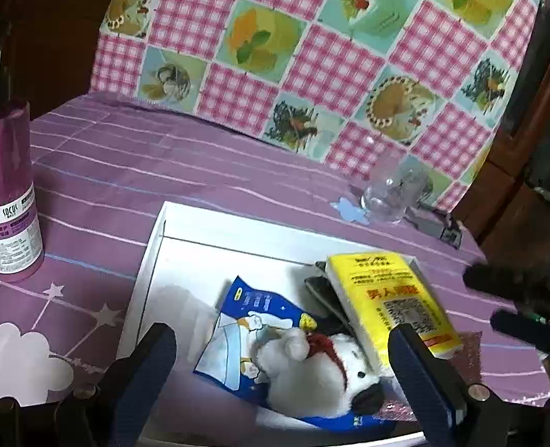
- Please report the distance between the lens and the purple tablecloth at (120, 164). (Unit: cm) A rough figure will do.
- Approx. 36 centimetres
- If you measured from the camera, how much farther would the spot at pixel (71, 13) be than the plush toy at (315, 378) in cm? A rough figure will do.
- Approx. 27 centimetres
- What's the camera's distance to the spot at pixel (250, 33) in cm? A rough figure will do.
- Approx. 43 centimetres
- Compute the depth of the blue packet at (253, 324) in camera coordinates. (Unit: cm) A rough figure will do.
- Approx. 20 centimetres
